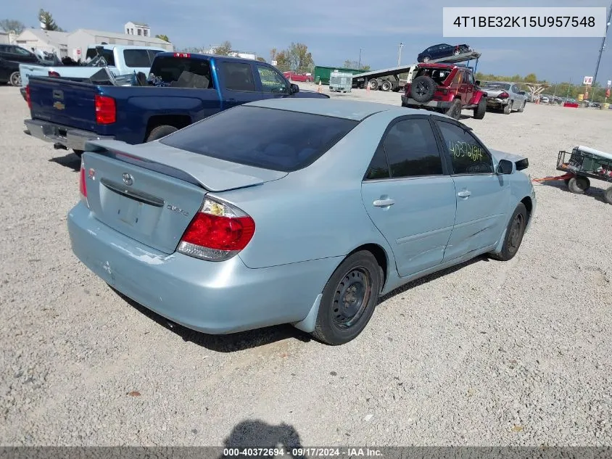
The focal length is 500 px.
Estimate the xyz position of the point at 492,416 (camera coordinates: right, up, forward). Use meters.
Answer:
(1.08, -1.09, 2.88)

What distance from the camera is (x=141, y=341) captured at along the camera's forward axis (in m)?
3.25

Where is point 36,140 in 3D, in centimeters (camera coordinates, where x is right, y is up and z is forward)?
(-548, 182, 1010)

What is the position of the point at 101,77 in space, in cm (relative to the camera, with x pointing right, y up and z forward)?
(-365, 272, 885)

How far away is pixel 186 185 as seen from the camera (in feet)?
8.86

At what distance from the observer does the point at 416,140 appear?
3915 mm

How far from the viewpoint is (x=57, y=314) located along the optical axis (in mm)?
3484

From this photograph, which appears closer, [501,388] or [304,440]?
[304,440]

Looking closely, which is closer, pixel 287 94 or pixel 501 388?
pixel 501 388

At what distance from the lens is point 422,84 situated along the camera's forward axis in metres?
18.9

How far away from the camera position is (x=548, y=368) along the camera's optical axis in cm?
341

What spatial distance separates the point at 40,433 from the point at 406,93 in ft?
62.7

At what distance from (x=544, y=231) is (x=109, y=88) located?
20.1 ft

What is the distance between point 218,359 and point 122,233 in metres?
0.99

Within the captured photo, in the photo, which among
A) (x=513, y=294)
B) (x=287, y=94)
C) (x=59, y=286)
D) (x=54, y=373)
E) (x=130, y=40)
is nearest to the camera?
(x=54, y=373)

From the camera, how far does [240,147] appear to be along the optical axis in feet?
11.3

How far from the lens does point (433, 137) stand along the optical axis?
409 centimetres

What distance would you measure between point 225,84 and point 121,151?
5.35m

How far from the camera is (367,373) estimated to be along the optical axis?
3168mm

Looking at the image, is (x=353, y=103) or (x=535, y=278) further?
(x=535, y=278)

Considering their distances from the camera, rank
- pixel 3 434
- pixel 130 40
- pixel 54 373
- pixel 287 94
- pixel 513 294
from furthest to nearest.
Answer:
pixel 130 40 → pixel 287 94 → pixel 513 294 → pixel 54 373 → pixel 3 434

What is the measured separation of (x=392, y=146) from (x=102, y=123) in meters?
4.52

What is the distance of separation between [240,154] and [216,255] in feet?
3.13
